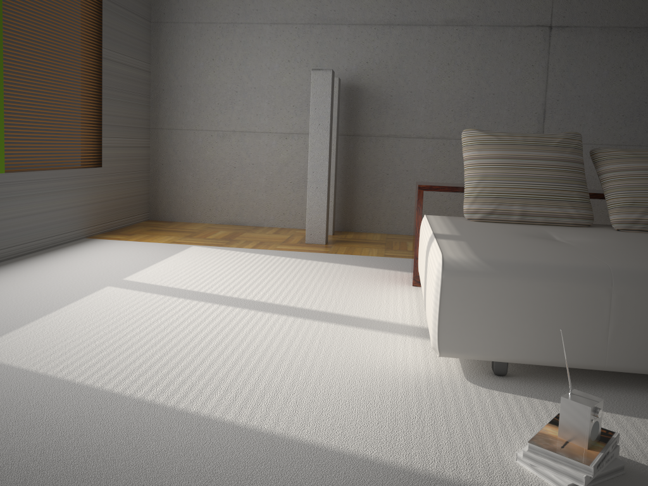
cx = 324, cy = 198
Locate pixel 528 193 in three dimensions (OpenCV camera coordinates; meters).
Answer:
(1.27, -0.03, 3.48)

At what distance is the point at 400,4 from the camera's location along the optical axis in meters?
6.09

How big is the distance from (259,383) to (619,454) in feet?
4.23

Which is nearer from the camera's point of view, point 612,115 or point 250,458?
point 250,458

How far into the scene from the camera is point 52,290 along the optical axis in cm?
348

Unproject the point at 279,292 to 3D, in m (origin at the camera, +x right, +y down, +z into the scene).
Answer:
(-0.29, 0.61, 3.63)

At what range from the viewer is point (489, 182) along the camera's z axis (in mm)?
3557

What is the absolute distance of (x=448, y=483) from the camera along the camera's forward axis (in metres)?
1.61

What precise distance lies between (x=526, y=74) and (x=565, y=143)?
259 centimetres

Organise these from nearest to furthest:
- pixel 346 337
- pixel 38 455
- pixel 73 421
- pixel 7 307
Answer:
1. pixel 38 455
2. pixel 73 421
3. pixel 346 337
4. pixel 7 307

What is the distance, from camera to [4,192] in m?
4.18

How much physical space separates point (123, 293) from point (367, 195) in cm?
339

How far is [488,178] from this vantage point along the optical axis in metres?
3.57

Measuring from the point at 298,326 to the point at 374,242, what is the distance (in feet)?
9.36

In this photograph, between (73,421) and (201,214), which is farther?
(201,214)

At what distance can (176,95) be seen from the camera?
21.4 ft

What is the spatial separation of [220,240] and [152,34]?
269 cm

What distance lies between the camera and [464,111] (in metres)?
6.11

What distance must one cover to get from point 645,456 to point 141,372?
73.3 inches

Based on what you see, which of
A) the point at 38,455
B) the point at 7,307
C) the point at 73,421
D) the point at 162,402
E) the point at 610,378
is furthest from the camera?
the point at 7,307

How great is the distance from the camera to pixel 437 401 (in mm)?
2142

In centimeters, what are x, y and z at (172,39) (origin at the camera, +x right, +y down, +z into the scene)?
(-175, -183, 646)

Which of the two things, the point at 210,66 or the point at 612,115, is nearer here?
the point at 612,115
